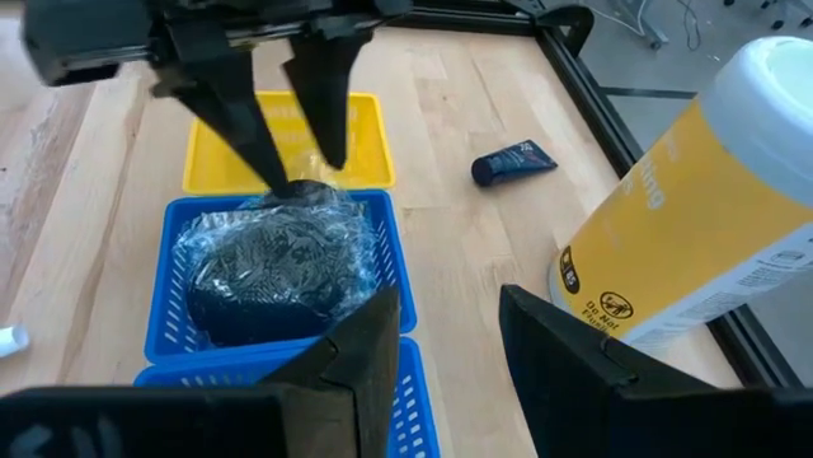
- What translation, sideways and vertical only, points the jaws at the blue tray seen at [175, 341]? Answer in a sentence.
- To face the blue tray seen at [175, 341] head-on, the hand should translate 14.8 cm to the left and 9.0 cm down.
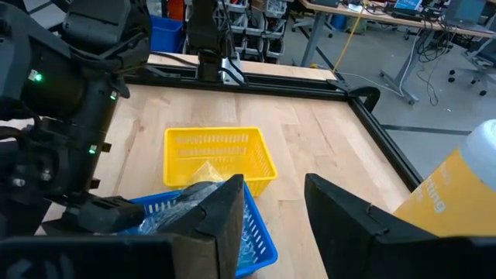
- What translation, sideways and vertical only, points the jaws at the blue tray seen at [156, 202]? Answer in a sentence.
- To face the blue tray seen at [156, 202] head-on, the hand should translate 11.7 cm to the left and 11.1 cm down.
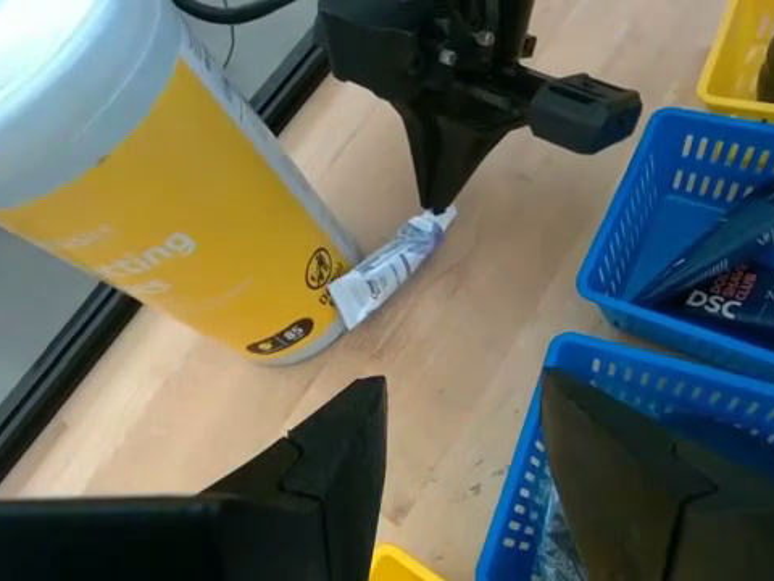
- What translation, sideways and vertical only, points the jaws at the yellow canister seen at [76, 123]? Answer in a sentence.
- To face the yellow canister seen at [76, 123] head-on, the hand should translate 11.2 cm to the left and 5.1 cm up.
